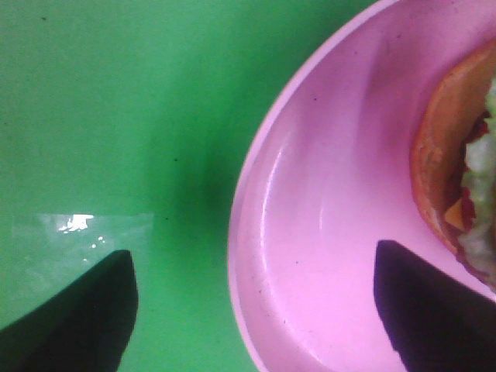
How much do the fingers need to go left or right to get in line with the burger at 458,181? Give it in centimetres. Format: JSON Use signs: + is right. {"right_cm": 7.4}
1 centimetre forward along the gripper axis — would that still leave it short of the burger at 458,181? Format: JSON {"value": true}
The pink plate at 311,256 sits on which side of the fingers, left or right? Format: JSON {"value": "right"}
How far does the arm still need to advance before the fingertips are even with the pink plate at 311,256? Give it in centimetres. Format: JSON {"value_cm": 4.8}
